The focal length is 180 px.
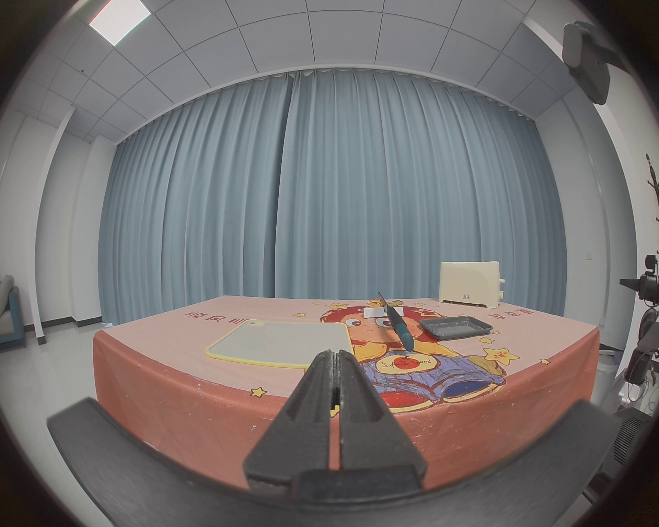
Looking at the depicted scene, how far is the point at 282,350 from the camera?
0.286m

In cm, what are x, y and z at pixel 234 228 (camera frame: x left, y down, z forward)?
(72.0, -26.4, 126.6)

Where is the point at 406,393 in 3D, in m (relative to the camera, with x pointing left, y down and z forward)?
(-0.092, 0.155, 0.173)

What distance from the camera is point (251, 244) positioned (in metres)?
1.246

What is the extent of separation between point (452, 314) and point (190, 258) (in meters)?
1.778

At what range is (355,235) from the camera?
1222mm

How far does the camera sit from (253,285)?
4.079 feet

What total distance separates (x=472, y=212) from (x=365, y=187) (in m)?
0.930

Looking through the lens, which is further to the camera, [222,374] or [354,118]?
[354,118]

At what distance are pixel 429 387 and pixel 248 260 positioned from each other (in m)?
1.299

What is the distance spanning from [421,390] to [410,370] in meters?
0.049

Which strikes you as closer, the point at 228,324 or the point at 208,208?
the point at 228,324

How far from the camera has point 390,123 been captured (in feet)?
4.063

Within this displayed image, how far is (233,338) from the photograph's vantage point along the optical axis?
321 mm

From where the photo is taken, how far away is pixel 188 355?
0.758ft

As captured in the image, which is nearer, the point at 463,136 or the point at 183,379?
the point at 183,379

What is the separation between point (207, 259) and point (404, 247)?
60.29 inches

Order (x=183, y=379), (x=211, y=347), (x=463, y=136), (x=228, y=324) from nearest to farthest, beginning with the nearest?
(x=183, y=379) < (x=211, y=347) < (x=228, y=324) < (x=463, y=136)

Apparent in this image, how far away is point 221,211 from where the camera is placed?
1.269 m

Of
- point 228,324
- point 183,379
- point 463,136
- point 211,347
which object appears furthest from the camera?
point 463,136

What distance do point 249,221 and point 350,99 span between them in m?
1.405

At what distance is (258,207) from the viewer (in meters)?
1.245

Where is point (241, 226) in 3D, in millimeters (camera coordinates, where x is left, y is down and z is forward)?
(654, -270, 1247)
